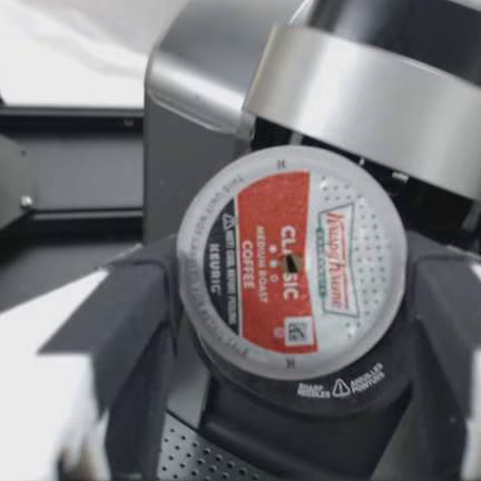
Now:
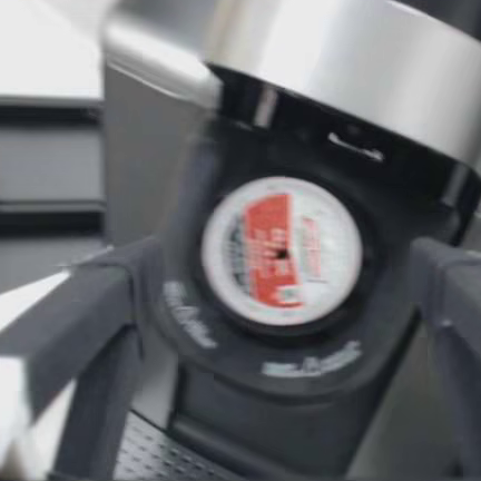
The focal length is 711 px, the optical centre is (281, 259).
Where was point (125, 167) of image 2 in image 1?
[167, 191]
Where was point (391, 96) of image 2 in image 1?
[415, 146]
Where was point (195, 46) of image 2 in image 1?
[236, 82]
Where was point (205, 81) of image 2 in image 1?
[243, 116]
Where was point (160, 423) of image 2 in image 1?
[194, 423]
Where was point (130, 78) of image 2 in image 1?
[173, 112]
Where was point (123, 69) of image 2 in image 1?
[165, 104]
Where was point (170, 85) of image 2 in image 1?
[211, 119]
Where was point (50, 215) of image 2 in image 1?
[90, 223]
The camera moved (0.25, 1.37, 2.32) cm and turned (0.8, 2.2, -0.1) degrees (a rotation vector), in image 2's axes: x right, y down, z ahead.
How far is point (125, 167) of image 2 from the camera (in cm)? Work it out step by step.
Same point in image 1: (167, 191)
Lens distortion: small
With the camera's turn undone = (167, 191) rotated by (-0.8, -2.2, 0.1) degrees = (139, 200)
Parallax in y = 200 - 167 = 33 px
Pixels from centre = 200 - 259 = -59 px
Depth = (focal length × move down - pixels from centre × move ahead) / parallax = (711 × 1.37 - (-59) × 2.32) / 33 = (974.07 - (-136.88)) / 33 = 1110.95 / 33 = 33.7 cm
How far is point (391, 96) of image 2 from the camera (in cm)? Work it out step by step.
Same point in image 1: (415, 146)
Lens distortion: small
With the camera's turn undone = (415, 146) rotated by (-0.8, -2.2, 0.1) degrees = (387, 157)
Parallax in y = 157 - 96 = 61 px
Pixels from centre = 157 - 259 = -102 px
Depth = (focal length × move down - pixels from centre × move ahead) / parallax = (711 × 1.37 - (-102) × 2.32) / 61 = (974.07 - (-236.64)) / 61 = 1210.71 / 61 = 19.8 cm
